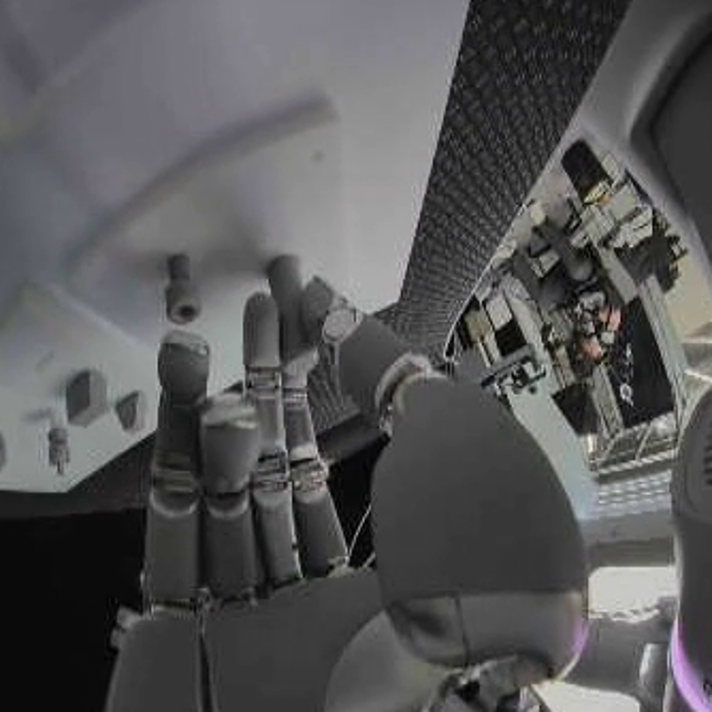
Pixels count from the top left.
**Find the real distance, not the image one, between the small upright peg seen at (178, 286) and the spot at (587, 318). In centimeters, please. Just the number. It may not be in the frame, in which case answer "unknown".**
299.0

